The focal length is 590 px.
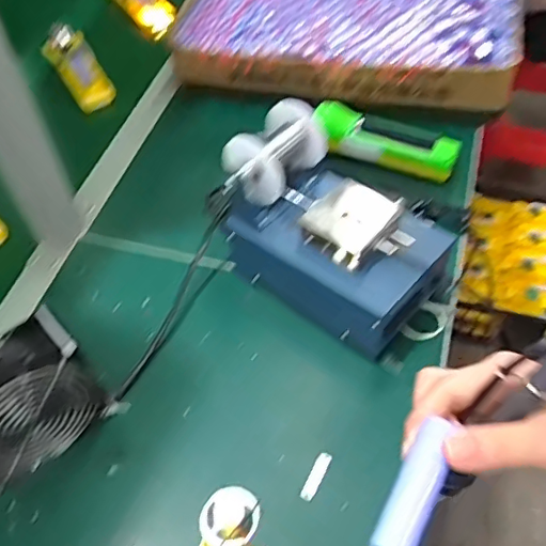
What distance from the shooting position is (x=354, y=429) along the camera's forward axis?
51.7 cm

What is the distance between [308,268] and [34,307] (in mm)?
273

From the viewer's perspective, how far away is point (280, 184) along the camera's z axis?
1.788 feet

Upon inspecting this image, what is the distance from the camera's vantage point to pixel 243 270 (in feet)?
1.98

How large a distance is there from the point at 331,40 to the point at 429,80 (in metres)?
0.14

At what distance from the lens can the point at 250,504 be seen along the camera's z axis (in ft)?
1.49

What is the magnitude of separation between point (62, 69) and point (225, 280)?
464 mm

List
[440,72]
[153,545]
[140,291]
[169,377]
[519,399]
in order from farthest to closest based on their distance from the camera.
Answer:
[440,72] → [140,291] → [169,377] → [153,545] → [519,399]

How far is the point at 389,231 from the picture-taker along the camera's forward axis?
525mm

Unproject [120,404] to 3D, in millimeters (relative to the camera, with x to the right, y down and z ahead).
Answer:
(-135, 116, 508)

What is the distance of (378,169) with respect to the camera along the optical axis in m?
0.70

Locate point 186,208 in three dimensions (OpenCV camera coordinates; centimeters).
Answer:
(-13.7, -9.7, 93.6)

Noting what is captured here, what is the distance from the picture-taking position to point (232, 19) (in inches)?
31.09

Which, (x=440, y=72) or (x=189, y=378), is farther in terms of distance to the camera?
(x=440, y=72)

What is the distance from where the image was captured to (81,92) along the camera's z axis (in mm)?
830

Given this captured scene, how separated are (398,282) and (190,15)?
20.66 inches

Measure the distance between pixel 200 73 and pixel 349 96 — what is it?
0.613 feet

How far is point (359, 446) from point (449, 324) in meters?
0.15

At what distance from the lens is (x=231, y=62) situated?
2.420ft

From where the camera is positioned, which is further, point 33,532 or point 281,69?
point 281,69

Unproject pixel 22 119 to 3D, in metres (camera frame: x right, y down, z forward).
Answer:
(-0.699, -0.424, 1.672)

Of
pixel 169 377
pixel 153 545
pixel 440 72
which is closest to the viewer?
pixel 153 545

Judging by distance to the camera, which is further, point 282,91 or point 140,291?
point 282,91
